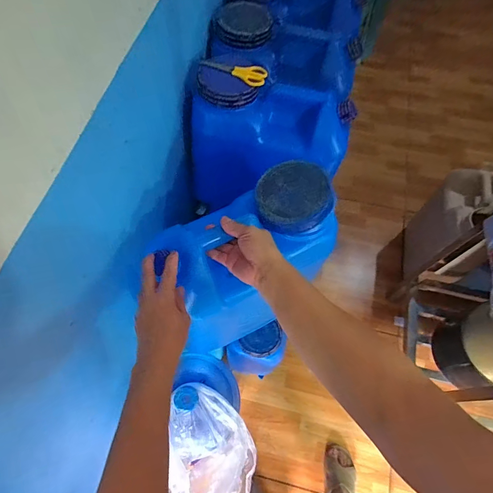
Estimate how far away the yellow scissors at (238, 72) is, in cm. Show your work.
Edge pixels: (200, 71), (268, 77)
Physical span across the view ≈ 12.9 cm
Span in pixels = sqrt((268 - 200)^2 + (77 - 71)^2) = 68 px
Focal length ≈ 330 px
Depth = focal length * physical span / span in pixels = 330 * 12.9 / 68 = 62.6 cm
